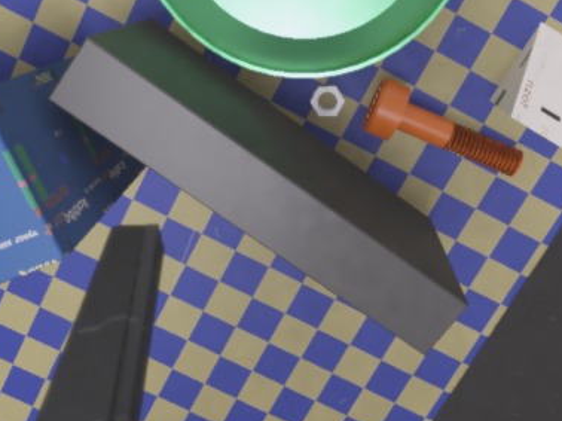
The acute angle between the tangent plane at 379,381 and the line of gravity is 90°.
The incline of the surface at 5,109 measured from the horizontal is 90°.
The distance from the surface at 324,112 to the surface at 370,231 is 0.11m.
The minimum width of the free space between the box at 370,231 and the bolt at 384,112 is 0.02m.
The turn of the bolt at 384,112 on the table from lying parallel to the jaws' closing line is 23°.
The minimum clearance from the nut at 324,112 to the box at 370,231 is 0.01m.
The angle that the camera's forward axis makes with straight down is 18°.
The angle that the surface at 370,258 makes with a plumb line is 90°.
